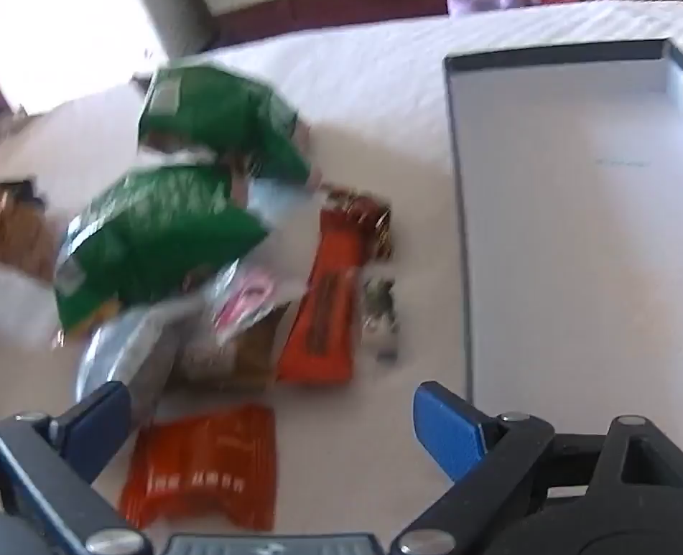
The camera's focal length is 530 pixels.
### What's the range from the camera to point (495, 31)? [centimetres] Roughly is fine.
49

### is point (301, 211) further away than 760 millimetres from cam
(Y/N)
N.

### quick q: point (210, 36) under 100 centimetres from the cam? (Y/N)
N.

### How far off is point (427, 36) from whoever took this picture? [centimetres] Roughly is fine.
50

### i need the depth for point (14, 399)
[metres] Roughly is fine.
0.24

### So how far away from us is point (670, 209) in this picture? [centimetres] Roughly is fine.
28

